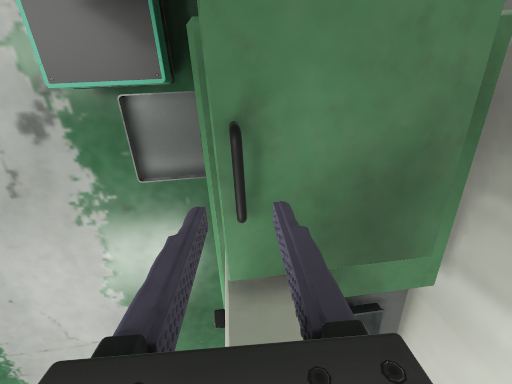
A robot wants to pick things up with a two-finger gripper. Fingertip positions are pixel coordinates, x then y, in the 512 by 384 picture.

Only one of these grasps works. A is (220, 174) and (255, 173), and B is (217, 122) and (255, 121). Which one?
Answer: A

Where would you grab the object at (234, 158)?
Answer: [[222, 172], [252, 170]]

